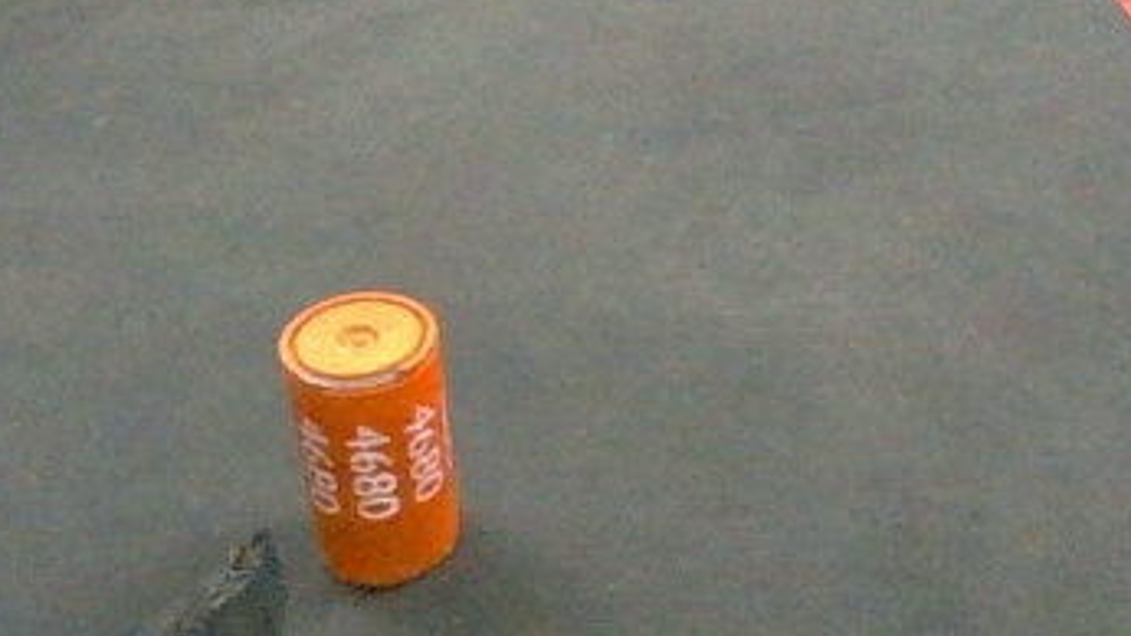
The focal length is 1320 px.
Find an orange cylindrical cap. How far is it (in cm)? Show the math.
Pixel: (358, 352)
Edge pixels: (353, 293), (389, 586)
Apparent size = √((389 − 353)² + (586 − 293)²) = 295 px
Actual size ≈ 9.0 cm
Depth = focal length × actual size / apparent size = 1320 × 9.0 / 295 = 40.3 cm
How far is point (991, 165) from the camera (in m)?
0.68
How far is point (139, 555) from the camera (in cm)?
41.6
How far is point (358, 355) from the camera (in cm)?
37.3
